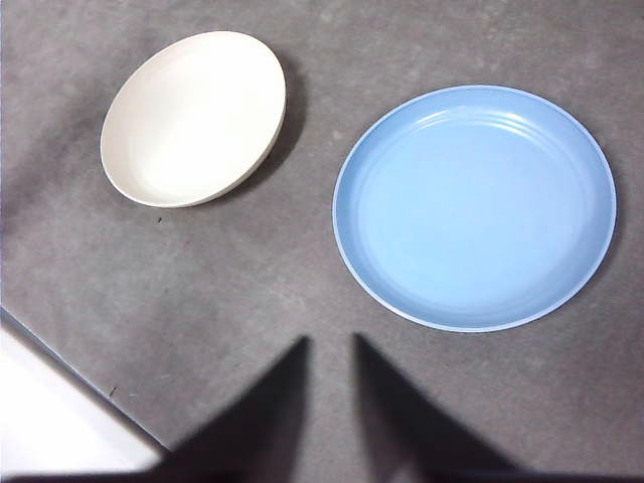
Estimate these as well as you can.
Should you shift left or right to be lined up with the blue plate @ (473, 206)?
right
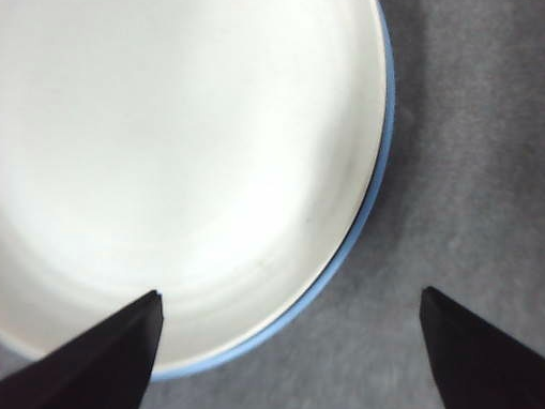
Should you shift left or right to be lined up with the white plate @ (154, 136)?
left
